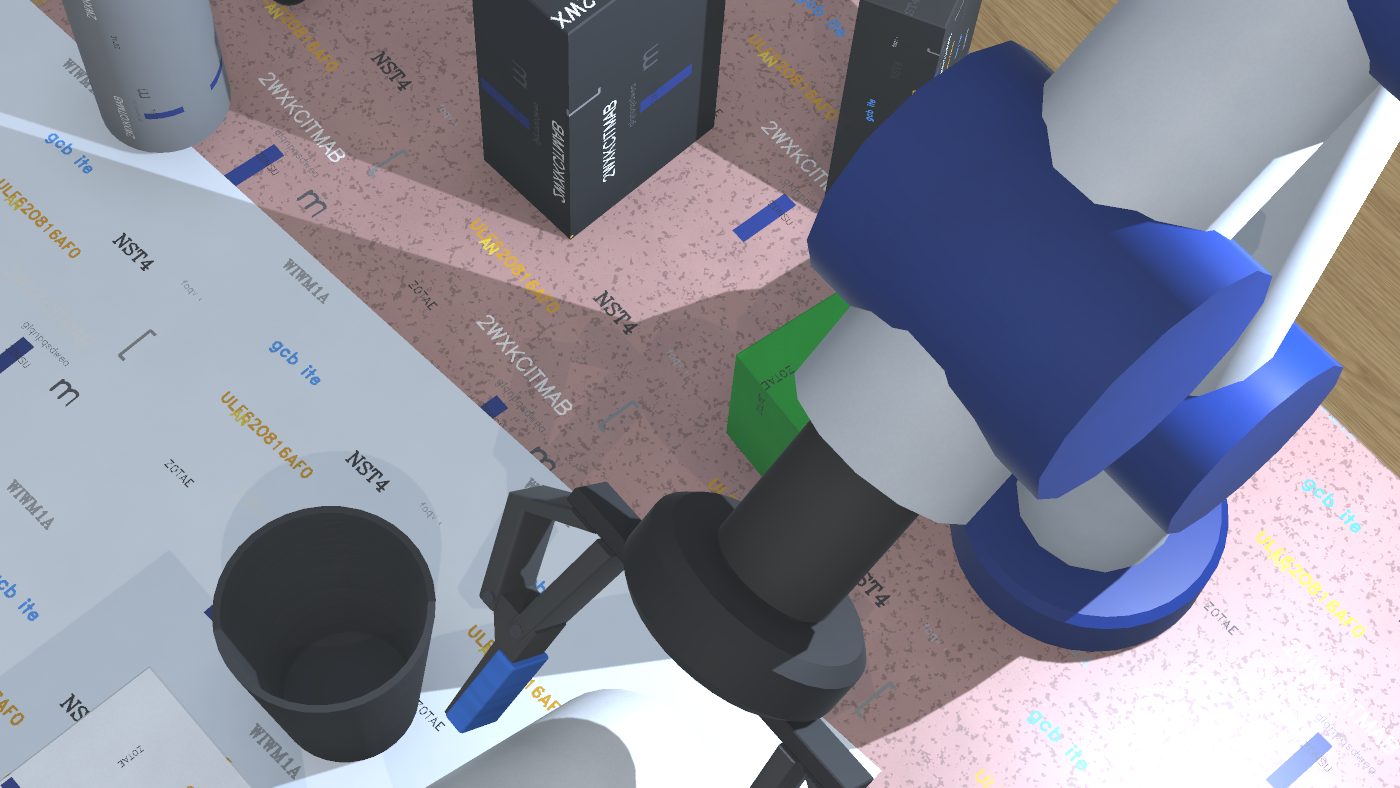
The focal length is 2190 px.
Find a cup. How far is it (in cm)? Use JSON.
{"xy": [329, 628], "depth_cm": 93.6}
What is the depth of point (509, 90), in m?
0.98
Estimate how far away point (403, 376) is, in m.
1.00
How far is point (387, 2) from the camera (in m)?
1.10
